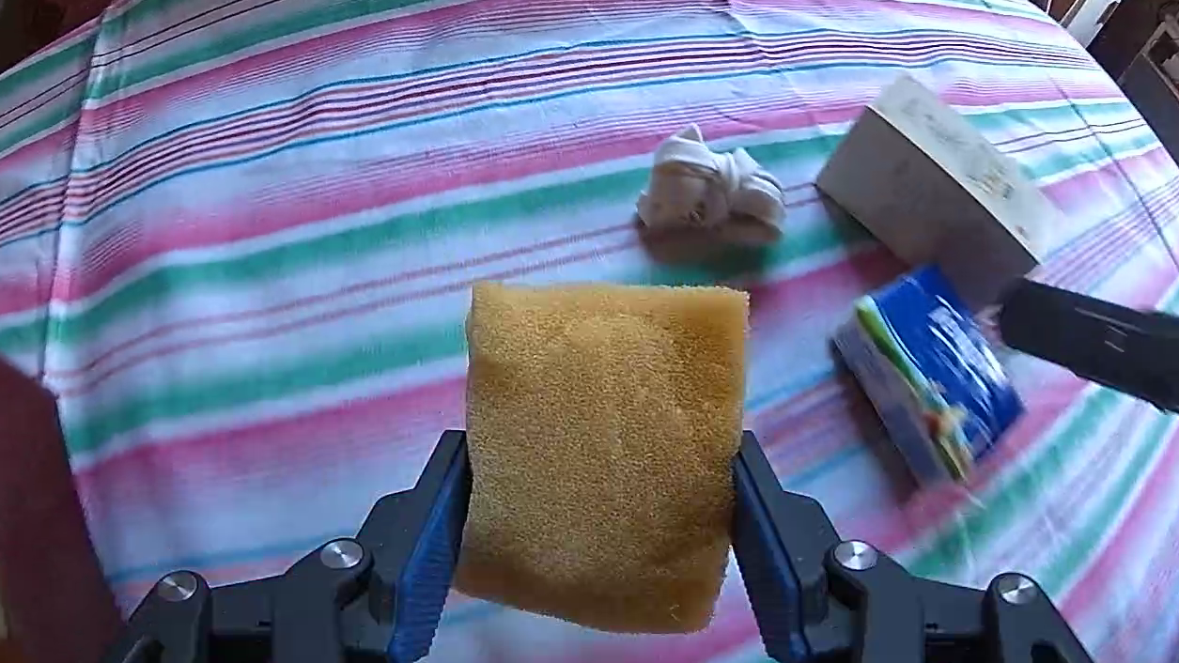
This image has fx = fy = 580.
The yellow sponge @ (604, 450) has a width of 2 in.
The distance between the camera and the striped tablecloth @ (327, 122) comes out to 8 in.
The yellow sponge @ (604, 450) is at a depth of 4 in.
